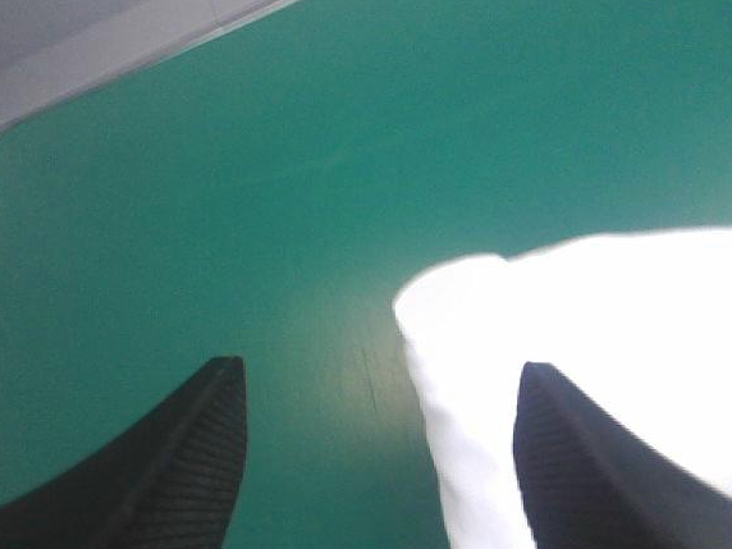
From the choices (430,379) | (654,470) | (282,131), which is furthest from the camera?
(282,131)

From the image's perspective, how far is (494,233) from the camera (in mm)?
309

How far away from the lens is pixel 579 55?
0.340 meters

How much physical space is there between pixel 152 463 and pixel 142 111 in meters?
0.423

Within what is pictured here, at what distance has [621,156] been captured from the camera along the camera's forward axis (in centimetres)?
30.4

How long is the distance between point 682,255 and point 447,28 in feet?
0.671

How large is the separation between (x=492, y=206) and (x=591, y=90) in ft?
0.276

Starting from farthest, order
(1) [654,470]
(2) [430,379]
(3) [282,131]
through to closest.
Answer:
1. (3) [282,131]
2. (2) [430,379]
3. (1) [654,470]

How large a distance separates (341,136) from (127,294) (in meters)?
0.157

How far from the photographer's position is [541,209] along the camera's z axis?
1.003 ft

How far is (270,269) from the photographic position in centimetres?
34.9

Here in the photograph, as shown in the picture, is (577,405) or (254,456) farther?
(254,456)

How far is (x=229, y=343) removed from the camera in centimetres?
33.6

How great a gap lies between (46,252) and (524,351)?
0.318m

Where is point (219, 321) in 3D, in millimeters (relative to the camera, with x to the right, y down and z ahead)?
(-79, 25, 345)

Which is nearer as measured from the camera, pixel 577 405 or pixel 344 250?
pixel 577 405

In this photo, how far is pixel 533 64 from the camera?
0.349 m

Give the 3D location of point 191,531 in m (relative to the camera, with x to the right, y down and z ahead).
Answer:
(-0.025, 0.037, 0.094)

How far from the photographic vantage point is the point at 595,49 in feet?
1.112

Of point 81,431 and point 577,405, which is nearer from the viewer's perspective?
point 577,405

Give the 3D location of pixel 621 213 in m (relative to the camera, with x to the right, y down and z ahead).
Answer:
(0.118, -0.028, 0.291)

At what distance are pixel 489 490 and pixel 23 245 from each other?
0.350m

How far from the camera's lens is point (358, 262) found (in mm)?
330
